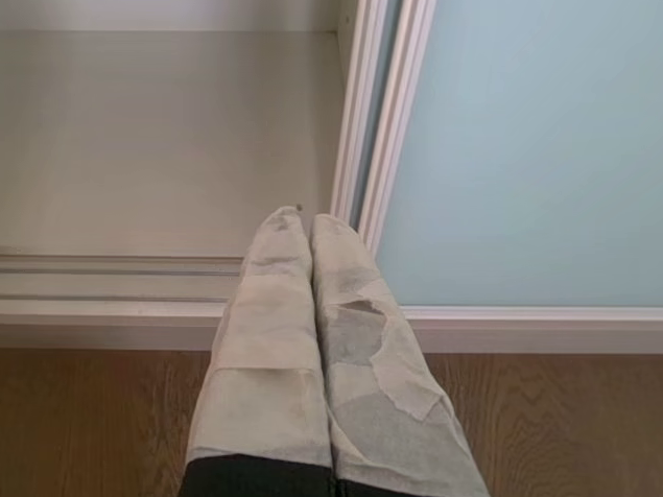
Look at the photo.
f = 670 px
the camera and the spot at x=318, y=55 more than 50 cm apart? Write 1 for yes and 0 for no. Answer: 1
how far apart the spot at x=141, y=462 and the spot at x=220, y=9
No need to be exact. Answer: Around 77 cm
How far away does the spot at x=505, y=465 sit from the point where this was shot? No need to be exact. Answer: Around 86 cm
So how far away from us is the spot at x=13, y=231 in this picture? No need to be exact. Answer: Around 87 cm
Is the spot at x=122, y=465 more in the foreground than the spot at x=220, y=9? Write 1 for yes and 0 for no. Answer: 1
